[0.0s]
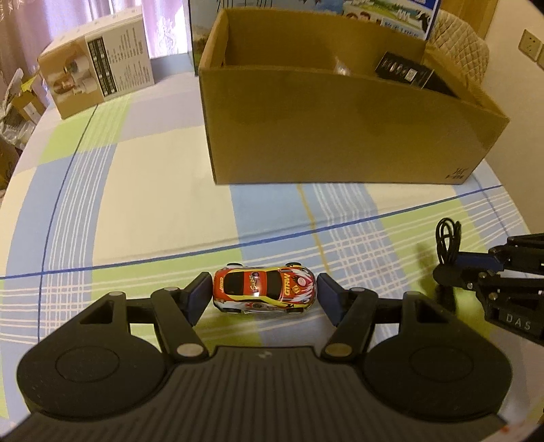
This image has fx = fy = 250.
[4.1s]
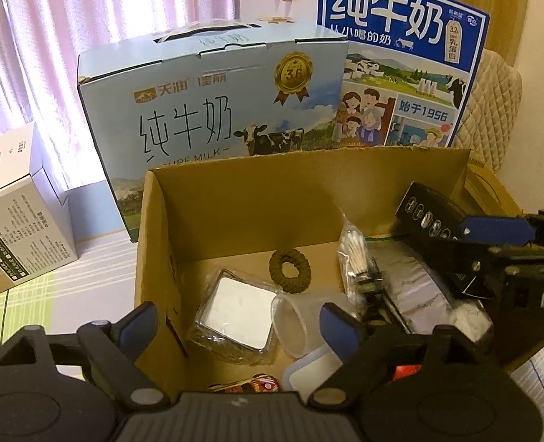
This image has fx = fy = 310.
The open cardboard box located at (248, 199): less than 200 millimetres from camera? no
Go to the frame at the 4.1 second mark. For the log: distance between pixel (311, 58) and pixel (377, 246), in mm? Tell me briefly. From pixel (311, 58) to pixel (377, 246) it is 213 millimetres.
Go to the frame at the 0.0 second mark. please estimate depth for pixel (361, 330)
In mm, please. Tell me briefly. The z-distance from the camera to pixel (361, 330) is 67 millimetres.
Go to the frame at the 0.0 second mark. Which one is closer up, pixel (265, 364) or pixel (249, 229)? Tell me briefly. Checking pixel (265, 364) against pixel (249, 229), the one with less depth is pixel (265, 364).
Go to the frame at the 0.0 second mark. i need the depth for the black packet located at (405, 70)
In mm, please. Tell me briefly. The black packet located at (405, 70) sits 264 millimetres from the camera.
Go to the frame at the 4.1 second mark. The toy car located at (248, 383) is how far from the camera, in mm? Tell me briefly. The range from the camera to the toy car located at (248, 383) is 236 millimetres.
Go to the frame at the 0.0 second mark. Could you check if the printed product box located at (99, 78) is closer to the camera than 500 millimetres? yes
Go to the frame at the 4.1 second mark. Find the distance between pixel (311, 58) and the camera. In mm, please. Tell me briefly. From the lens, pixel (311, 58) is about 285 millimetres away.
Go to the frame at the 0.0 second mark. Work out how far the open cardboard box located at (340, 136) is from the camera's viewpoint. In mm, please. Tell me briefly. The distance between the lens and the open cardboard box located at (340, 136) is 202 millimetres.
